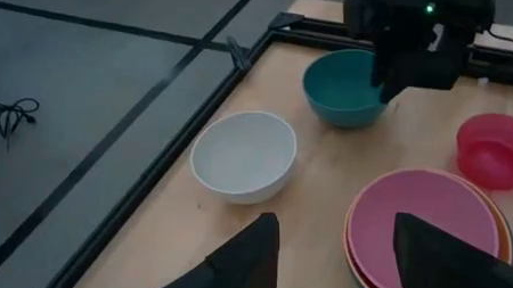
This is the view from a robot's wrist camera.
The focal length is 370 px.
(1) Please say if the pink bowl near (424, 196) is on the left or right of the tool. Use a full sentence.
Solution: Aligning the TCP with the pink bowl near (424, 196) requires a shift to the right.
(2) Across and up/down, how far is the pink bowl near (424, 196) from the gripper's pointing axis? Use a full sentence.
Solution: Aligning the claw with the pink bowl near (424, 196) in the tool frame takes 0.11 metres right and 0.11 metres down.
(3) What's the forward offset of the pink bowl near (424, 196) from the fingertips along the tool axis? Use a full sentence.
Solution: The fingertips would come level with the pink bowl near (424, 196) after a forward move of 0.26 metres.
